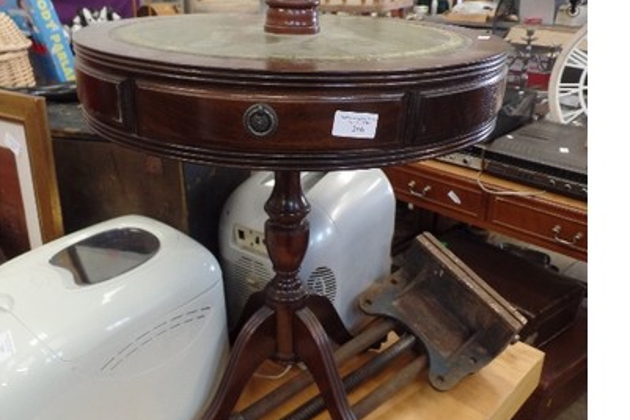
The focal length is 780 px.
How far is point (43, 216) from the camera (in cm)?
146.4
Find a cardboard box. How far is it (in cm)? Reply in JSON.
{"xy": [35, 11], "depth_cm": 188.2}
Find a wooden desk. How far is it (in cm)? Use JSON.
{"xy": [495, 205], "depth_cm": 197.9}
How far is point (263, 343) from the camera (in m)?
1.28
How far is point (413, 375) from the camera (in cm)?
137.1
